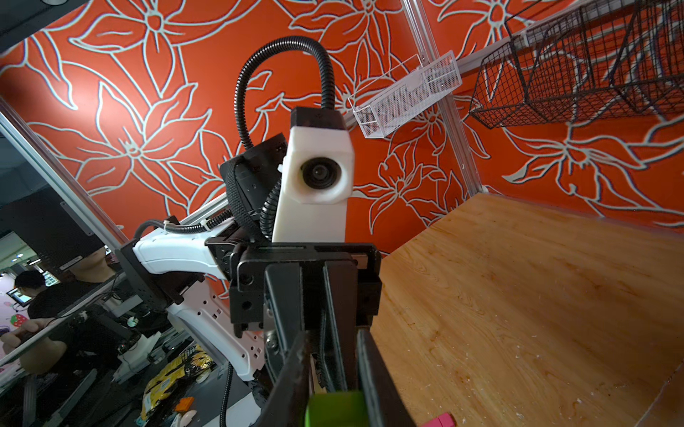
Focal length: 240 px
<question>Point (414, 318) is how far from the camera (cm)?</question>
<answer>55.1 cm</answer>
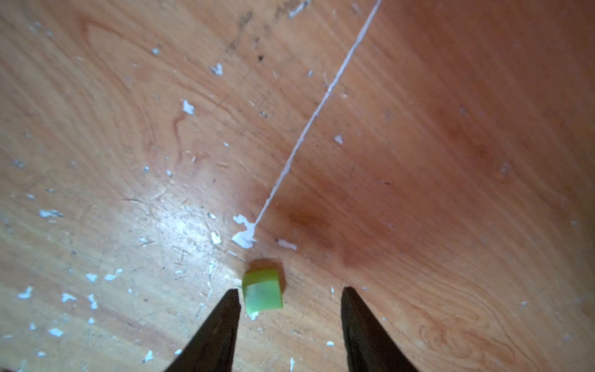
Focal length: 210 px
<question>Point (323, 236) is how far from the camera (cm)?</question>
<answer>10.5 cm</answer>
